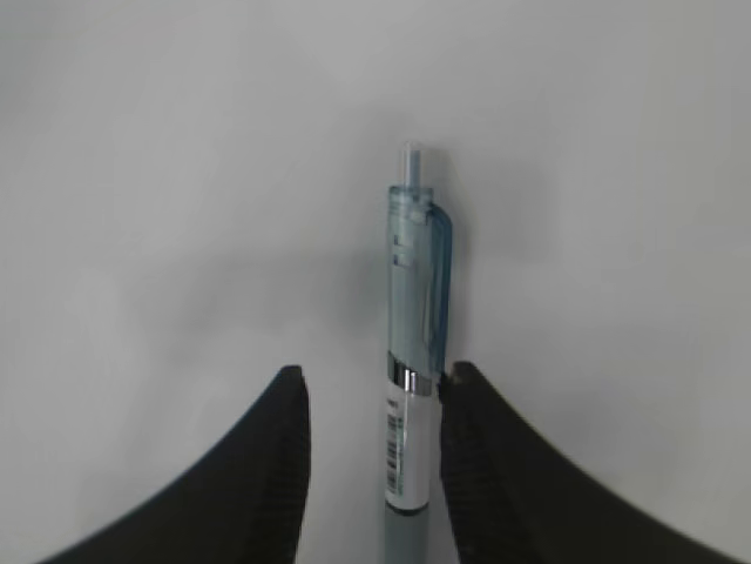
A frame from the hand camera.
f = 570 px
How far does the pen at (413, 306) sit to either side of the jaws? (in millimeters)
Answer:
11 to the right
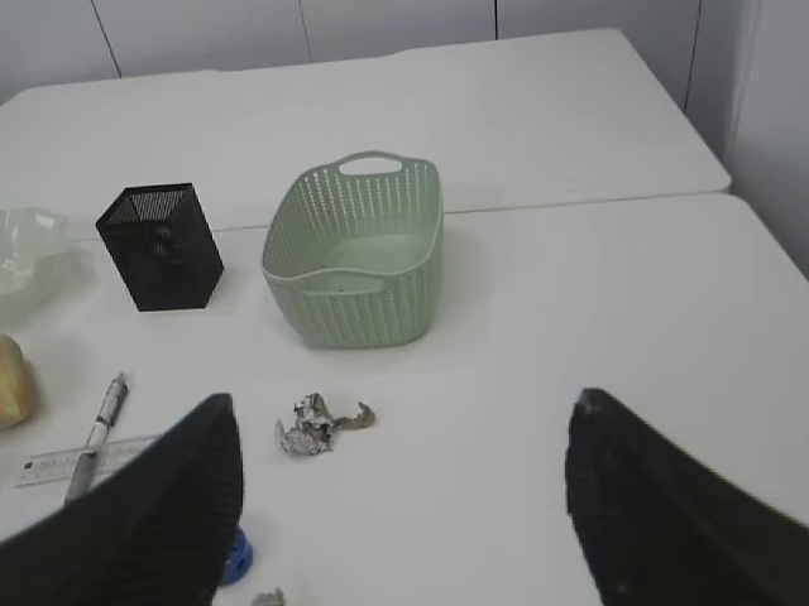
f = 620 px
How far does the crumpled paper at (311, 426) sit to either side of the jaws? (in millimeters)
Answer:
64 to the left
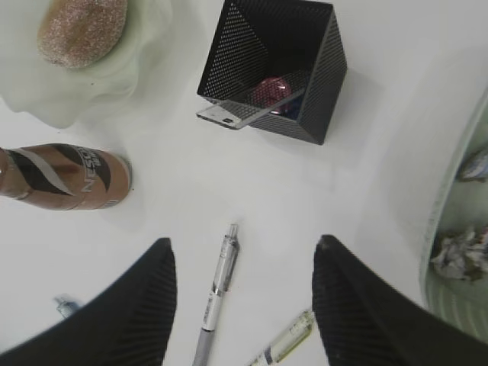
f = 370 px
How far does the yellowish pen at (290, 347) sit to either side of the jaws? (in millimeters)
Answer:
41 to the right
